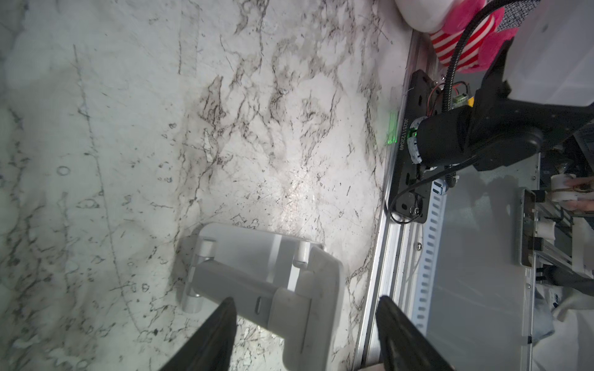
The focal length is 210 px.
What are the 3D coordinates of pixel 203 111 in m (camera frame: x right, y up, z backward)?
(-0.081, 0.059, -0.166)

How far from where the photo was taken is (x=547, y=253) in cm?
50.7

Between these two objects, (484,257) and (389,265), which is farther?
(484,257)

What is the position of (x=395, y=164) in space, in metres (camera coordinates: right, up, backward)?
(0.119, 0.032, -0.274)

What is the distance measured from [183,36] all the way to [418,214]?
0.302 m

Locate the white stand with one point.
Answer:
(267, 276)

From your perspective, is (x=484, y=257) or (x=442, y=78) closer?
(x=442, y=78)

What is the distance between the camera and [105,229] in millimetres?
135

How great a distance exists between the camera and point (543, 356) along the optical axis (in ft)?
1.878

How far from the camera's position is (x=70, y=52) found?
0.130m

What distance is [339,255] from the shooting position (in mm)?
226

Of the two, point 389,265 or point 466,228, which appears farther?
point 466,228

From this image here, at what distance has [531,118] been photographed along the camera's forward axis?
0.170 metres

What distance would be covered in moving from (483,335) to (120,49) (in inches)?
23.95

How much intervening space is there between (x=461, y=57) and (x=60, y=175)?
0.433 metres

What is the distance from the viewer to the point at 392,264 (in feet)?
0.869

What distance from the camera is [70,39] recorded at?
0.427 feet
